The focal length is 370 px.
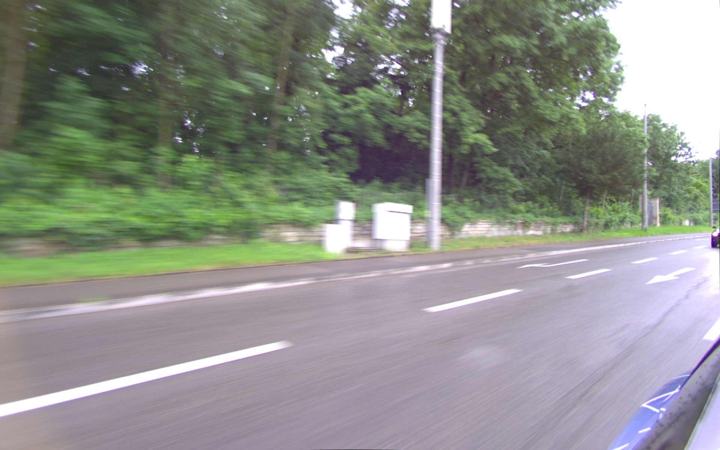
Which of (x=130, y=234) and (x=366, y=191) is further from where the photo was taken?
(x=366, y=191)

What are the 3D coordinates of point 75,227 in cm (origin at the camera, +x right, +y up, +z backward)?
(-694, -15, -926)

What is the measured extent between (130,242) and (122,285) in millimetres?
3217

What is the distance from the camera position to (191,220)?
35.6ft

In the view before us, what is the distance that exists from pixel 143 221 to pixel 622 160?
29.2 metres

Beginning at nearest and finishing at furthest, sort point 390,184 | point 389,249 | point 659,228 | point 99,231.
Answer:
point 99,231, point 389,249, point 390,184, point 659,228

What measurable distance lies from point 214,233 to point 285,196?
3.83 m

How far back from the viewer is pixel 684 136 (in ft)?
172

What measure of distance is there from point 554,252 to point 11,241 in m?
18.6

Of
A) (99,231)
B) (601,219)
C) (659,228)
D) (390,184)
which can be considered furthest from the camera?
(659,228)

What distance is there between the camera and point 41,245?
9.07 meters

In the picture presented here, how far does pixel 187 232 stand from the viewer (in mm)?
10997

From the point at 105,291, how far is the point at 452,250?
1267 centimetres

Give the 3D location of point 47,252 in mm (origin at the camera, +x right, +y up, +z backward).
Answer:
(-7604, -763, -9212)

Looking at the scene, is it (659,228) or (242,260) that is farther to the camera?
(659,228)

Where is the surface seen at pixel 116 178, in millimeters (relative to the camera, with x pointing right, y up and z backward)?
(-7613, 1307, -11886)

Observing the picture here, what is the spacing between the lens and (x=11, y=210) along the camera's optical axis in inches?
346

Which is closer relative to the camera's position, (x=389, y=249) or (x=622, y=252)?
(x=389, y=249)

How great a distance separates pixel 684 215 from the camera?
50.2 meters

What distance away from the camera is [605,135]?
87.1 feet

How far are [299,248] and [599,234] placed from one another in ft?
81.6

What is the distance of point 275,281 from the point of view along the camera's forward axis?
324 inches

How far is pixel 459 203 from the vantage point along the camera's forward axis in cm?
2331
